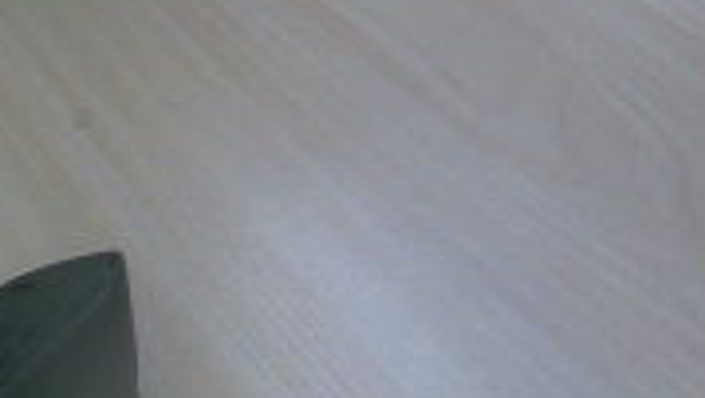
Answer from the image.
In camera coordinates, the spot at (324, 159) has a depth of 9 inches.
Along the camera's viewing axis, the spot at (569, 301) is 8 inches out.
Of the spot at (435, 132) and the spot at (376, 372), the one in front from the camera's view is the spot at (376, 372).
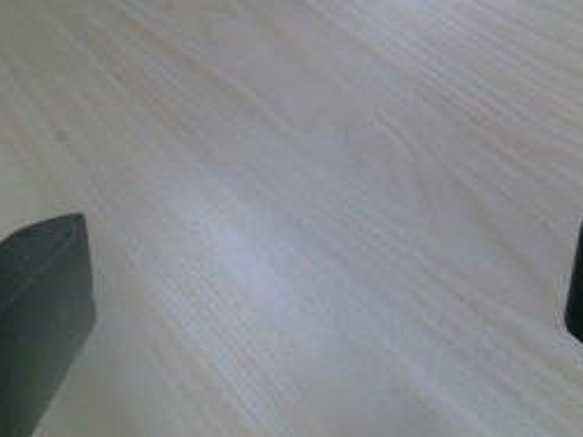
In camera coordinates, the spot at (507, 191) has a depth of 8 inches.
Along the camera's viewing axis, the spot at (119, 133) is 9 inches out.
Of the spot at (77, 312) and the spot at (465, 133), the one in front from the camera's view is the spot at (77, 312).
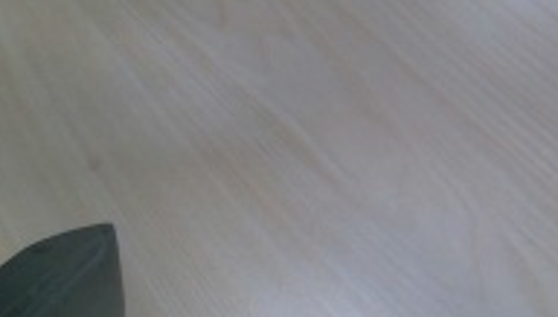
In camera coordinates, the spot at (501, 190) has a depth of 10 inches.
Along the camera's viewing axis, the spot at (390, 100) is 11 inches out.
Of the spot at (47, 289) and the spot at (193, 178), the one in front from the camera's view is the spot at (47, 289).
